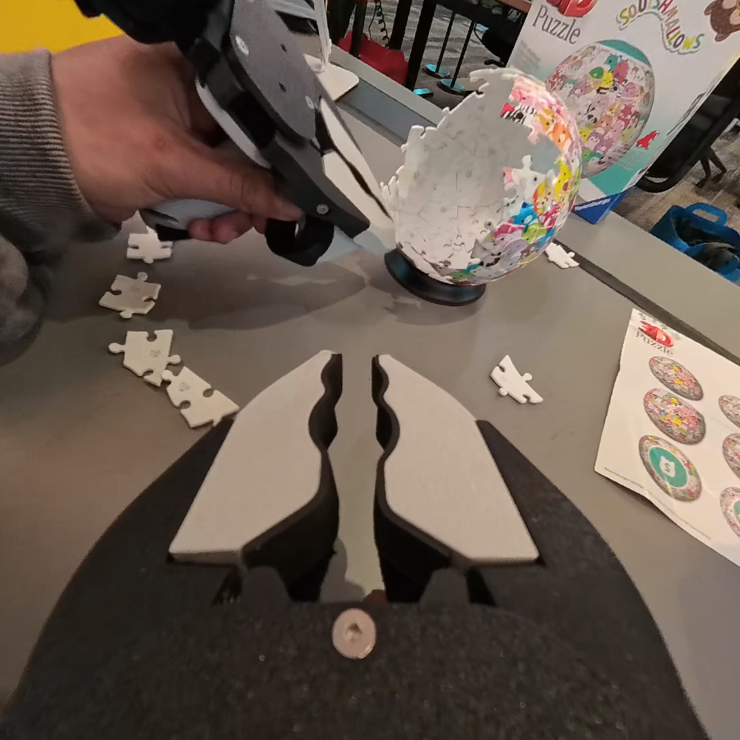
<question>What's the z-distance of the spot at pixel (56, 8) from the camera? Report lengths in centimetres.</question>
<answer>34.7 cm.</answer>
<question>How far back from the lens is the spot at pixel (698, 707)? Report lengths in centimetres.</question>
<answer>15.8 cm.</answer>
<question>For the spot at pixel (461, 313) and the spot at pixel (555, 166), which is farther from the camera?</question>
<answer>The spot at pixel (461, 313).</answer>
